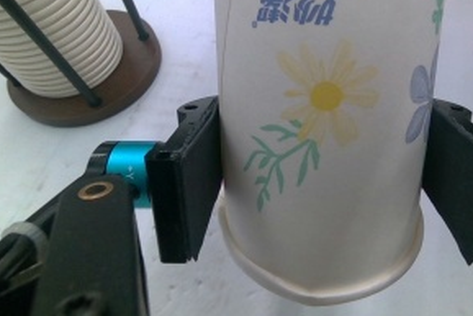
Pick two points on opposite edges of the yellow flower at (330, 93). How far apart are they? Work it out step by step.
True size ≈ 1.9 cm
Opposite edges: (290, 96), (375, 91)
Size in pixels = √((375 − 290)² + (96 − 91)²) = 85 px
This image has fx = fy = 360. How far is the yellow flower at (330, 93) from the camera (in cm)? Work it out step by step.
Depth = focal length × true size / size in pixels = 360 × 1.9 / 85 = 8.0 cm
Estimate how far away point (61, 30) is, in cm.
20.5
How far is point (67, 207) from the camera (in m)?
0.063
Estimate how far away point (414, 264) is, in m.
0.188
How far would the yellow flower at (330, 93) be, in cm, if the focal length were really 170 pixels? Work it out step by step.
Depth = focal length × true size / size in pixels = 170 × 1.9 / 85 = 3.8 cm
